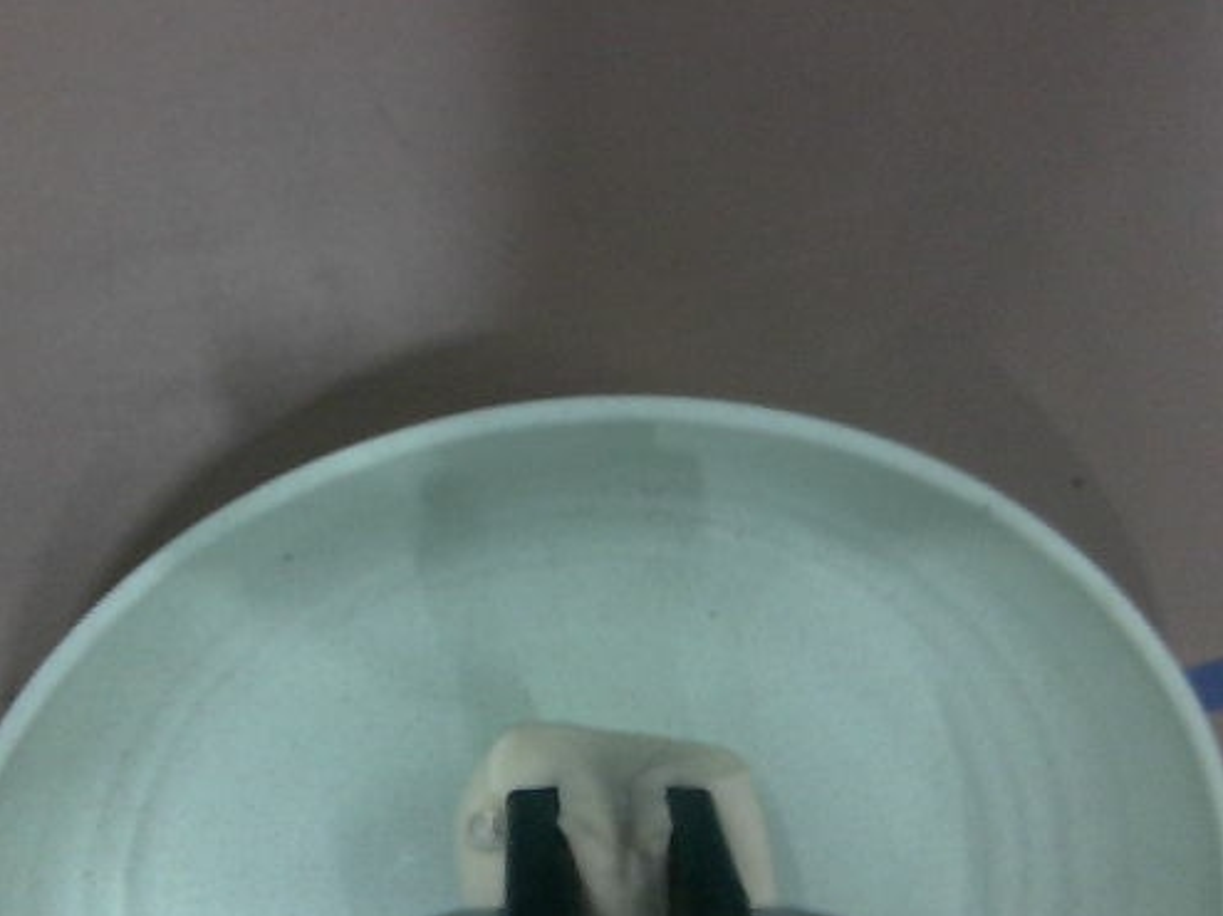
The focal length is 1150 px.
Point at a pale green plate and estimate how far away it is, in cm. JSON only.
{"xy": [211, 795], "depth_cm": 18.2}
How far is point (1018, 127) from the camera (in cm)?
16.4
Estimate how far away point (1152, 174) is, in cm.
16.7
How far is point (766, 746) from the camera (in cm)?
18.7
